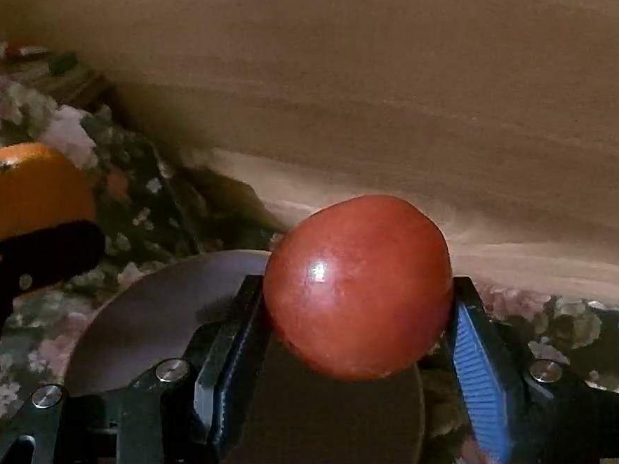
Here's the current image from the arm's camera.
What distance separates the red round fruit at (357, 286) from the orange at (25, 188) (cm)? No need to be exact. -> approx 12cm
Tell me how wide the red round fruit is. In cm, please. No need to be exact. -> Best guess: 5cm.
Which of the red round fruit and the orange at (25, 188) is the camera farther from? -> I'd go with the orange.
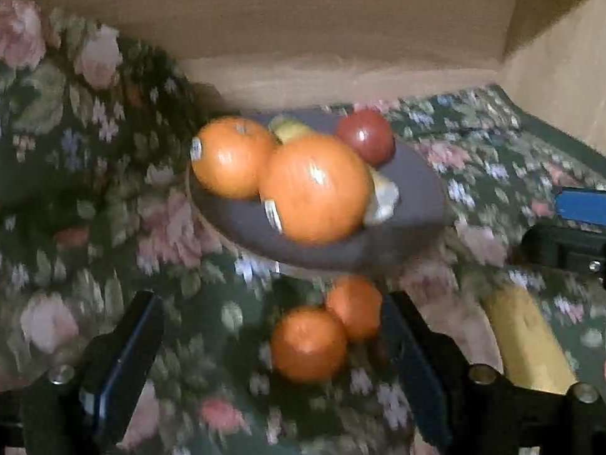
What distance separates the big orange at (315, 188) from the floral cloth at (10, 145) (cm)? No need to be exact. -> approx 19cm
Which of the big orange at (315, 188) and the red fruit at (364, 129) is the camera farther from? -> I'd go with the red fruit.
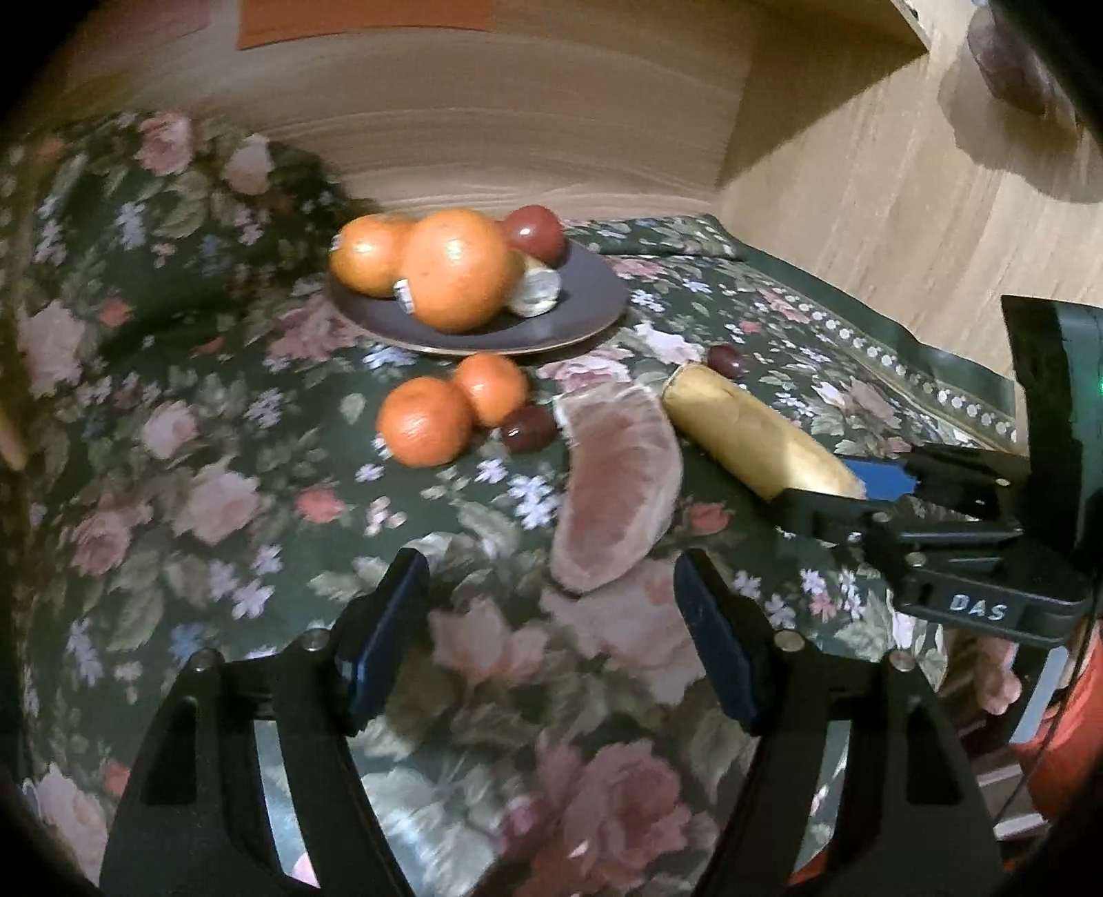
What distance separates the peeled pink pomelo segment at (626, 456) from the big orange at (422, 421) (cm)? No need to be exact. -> approx 8cm
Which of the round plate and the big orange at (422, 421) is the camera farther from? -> I'd go with the round plate.
